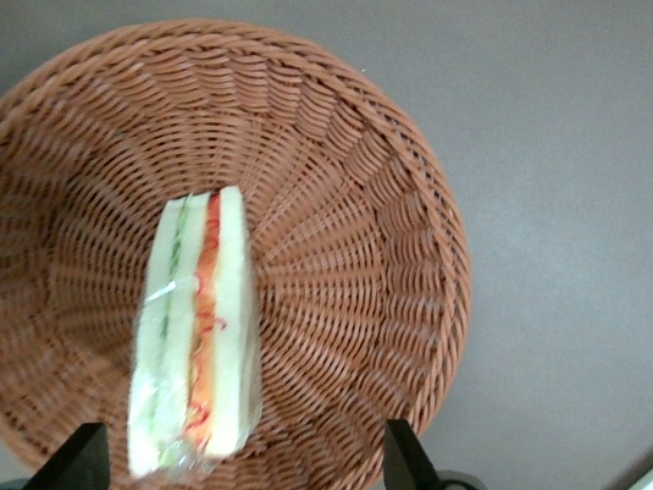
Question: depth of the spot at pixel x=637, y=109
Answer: approx. 12.2 in

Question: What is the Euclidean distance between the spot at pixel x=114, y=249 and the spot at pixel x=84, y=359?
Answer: approx. 3.0 in

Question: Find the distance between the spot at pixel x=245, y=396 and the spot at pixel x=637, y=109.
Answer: approx. 11.7 in

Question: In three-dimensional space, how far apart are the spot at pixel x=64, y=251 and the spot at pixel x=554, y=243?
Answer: approx. 12.4 in

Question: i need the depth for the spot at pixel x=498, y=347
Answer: approx. 12.9 in

